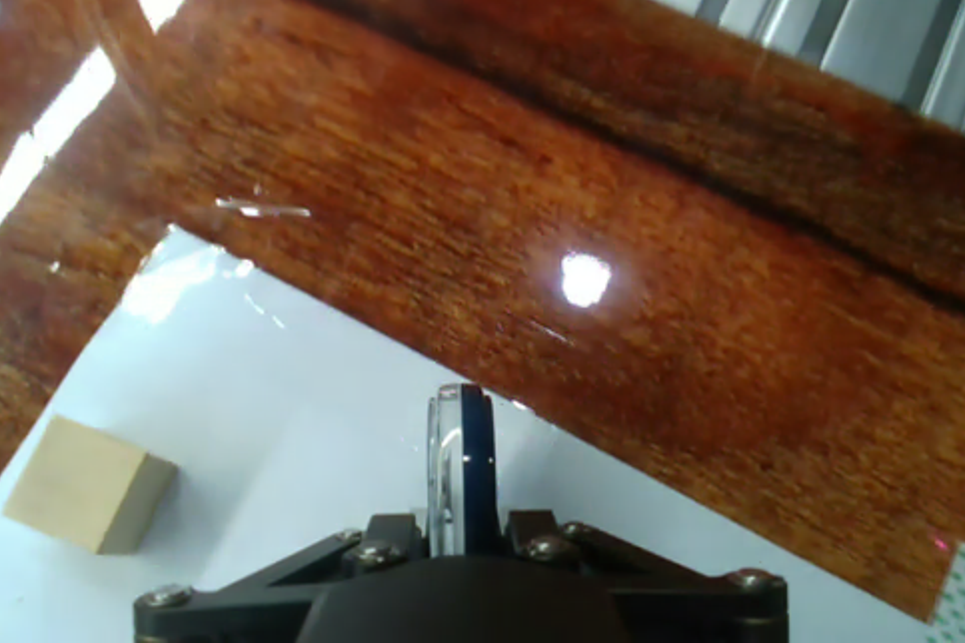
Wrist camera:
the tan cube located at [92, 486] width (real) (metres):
0.038
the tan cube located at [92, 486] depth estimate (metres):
0.251
